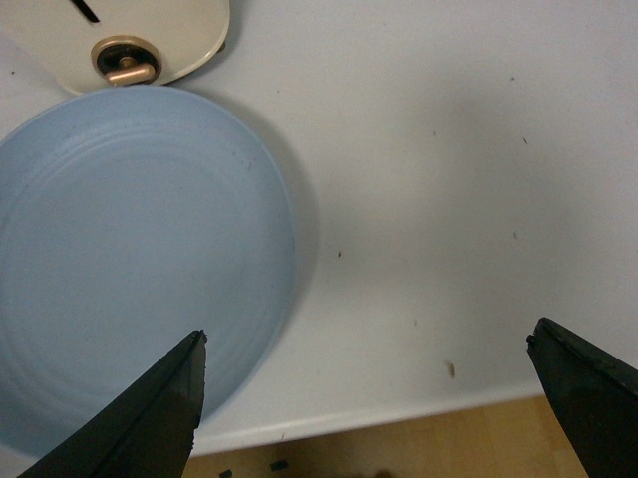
Relative to the gripper, the blue plate at 147,229 is on the left.
